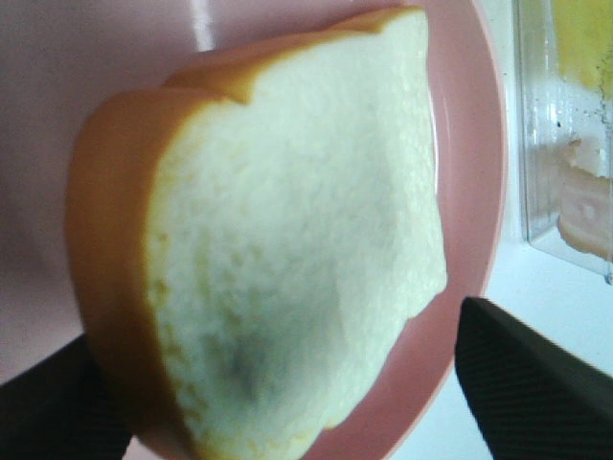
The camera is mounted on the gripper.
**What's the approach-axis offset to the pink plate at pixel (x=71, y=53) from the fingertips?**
2.0 centimetres

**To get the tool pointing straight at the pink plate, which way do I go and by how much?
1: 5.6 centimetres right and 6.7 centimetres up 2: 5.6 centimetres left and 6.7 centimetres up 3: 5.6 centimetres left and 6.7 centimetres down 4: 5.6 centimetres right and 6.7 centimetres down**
2

